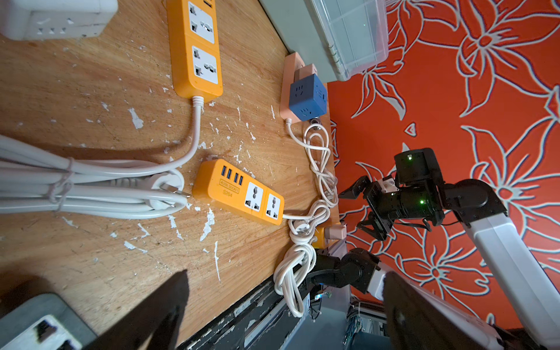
The white plug seen at [53, 24] sits 22 centimetres from the gripper's fingertips.
The blue cube socket sits 35 centimetres from the gripper's fingertips.
The yellow power strip seen at [224, 187] sits 17 centimetres from the gripper's fingertips.
